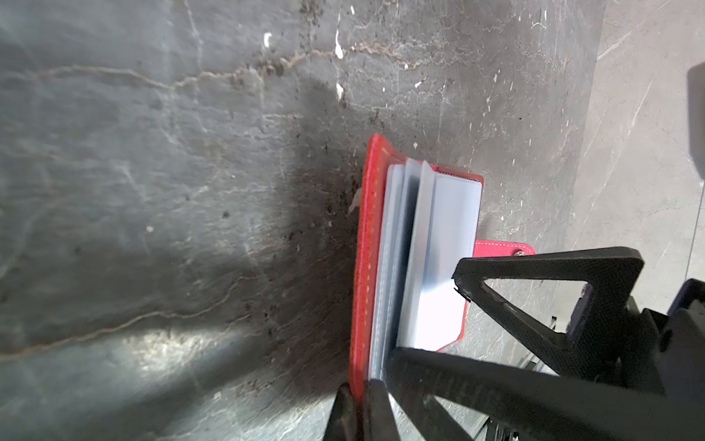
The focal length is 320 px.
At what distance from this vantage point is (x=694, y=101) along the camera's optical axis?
0.106m

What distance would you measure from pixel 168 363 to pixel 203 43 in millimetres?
75

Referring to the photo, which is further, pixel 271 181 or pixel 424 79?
pixel 424 79

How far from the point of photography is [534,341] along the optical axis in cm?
15.8

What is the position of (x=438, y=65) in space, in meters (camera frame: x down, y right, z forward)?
(-0.073, 0.043, 0.161)

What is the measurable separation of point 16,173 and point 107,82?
22 mm

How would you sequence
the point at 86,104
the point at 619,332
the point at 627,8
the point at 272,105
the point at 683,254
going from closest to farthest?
the point at 86,104 < the point at 272,105 < the point at 619,332 < the point at 683,254 < the point at 627,8

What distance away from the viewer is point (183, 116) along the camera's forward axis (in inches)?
3.07

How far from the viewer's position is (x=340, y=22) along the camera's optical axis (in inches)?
4.31

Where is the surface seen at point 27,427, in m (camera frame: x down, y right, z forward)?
(0.038, -0.064, 0.065)

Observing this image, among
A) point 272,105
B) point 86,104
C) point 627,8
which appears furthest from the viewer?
point 627,8

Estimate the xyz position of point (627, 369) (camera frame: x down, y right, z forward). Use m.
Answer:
(0.060, 0.119, 0.135)

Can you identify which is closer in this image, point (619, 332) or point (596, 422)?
point (596, 422)

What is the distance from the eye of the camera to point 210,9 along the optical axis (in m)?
0.079

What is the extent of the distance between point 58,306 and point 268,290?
1.93 inches

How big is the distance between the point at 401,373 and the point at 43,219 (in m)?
0.095

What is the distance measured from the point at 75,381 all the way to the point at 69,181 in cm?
3.9

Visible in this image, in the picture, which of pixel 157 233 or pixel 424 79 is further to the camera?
pixel 424 79

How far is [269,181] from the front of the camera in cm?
9.8

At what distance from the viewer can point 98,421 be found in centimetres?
7.4

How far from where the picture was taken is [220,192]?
0.087 m

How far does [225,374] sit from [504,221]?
26.3 cm

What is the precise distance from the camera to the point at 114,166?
0.228 feet
